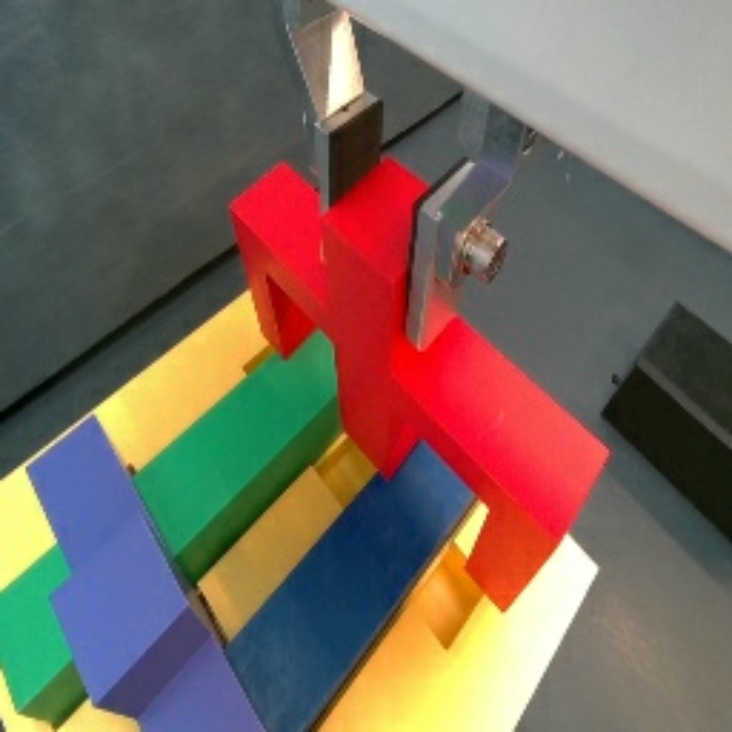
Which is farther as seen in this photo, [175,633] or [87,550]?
[87,550]

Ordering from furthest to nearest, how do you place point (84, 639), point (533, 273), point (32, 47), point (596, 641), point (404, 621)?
point (533, 273)
point (32, 47)
point (596, 641)
point (404, 621)
point (84, 639)

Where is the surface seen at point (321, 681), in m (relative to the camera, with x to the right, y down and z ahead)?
(-0.014, 0.090, 0.171)

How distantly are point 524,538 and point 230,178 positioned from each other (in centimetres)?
31.6

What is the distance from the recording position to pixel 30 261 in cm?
29.6

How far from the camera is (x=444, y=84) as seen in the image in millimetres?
489

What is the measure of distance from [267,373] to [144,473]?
0.067 metres

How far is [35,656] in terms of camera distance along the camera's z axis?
16.8 centimetres

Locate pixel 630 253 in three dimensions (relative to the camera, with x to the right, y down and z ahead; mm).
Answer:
(254, -81, 413)

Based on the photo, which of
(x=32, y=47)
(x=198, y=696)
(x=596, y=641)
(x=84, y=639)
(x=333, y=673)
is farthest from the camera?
(x=32, y=47)

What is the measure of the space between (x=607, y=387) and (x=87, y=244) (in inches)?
15.42

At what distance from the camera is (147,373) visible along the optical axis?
0.258 m

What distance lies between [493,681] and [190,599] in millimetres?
136

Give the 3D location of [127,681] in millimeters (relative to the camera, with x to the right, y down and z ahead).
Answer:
(-67, 68, 128)

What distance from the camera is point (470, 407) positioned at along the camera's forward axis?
142 mm

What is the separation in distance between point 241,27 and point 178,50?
0.055 meters

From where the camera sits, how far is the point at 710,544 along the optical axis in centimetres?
29.1

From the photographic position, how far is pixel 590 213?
43.5 centimetres

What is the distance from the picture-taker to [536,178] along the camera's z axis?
0.454 m

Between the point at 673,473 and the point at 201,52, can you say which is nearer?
the point at 673,473

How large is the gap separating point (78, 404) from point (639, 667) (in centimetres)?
37.5

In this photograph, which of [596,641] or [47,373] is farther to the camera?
[47,373]

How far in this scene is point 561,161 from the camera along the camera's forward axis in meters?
0.471
